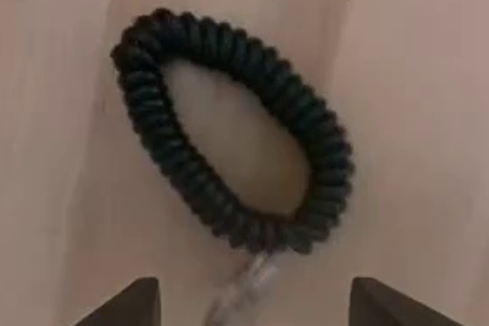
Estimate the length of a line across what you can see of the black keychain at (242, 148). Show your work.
True size ≈ 3.8 cm
Opposite edges: (167, 176), (335, 115)
Size in the image = √((335 − 167)² + (176 − 115)²) = 179 px
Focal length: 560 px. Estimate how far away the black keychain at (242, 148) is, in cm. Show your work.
Depth = focal length × true size / size in the image = 560 × 3.8 / 179 = 11.9 cm
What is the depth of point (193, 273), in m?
0.131
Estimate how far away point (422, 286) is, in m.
0.126
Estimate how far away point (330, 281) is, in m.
0.128
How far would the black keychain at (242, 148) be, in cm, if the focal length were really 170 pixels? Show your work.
Depth = focal length × true size / size in the image = 170 × 3.8 / 179 = 3.6 cm
